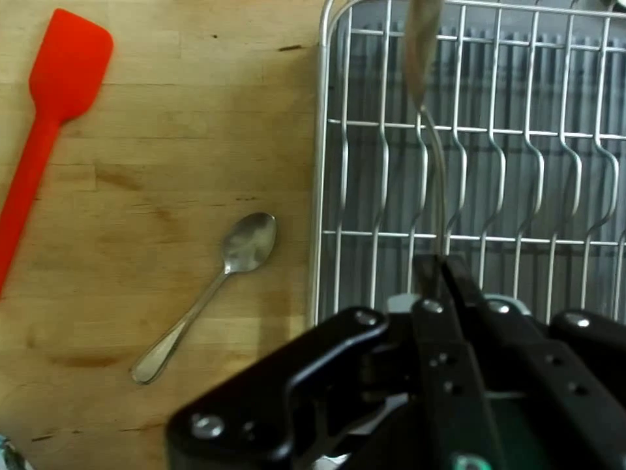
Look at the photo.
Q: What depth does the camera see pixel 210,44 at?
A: 43.2 centimeters.
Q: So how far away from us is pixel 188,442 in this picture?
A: 8.3 centimeters.
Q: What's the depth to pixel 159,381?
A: 44.6 centimeters.
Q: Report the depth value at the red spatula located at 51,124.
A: 42.9 centimeters.
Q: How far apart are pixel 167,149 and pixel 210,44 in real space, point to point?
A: 10.0 centimeters.
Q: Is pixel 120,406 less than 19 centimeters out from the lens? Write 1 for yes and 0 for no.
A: 0
